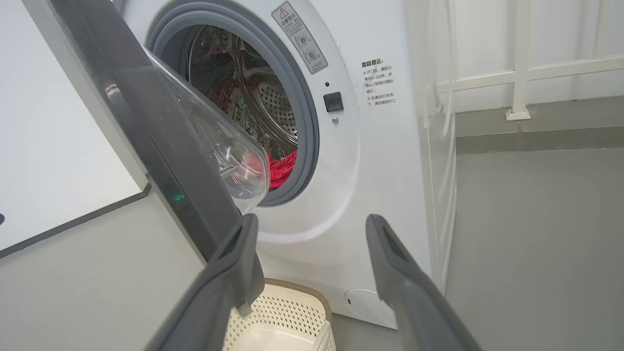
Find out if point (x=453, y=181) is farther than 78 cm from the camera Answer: No.
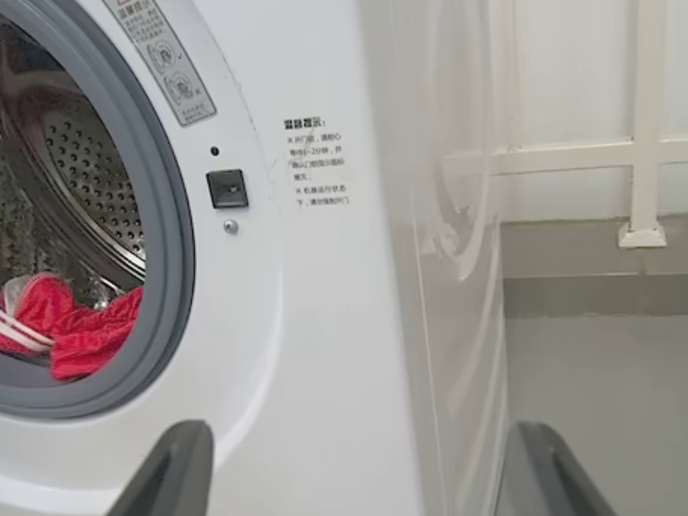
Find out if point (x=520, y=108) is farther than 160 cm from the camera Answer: No.
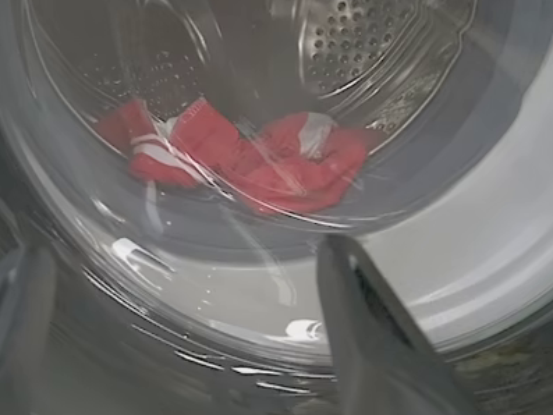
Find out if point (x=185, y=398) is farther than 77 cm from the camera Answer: No.
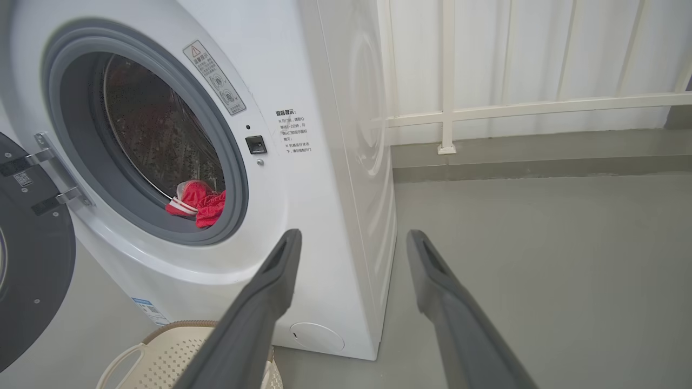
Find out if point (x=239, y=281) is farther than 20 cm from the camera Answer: Yes.
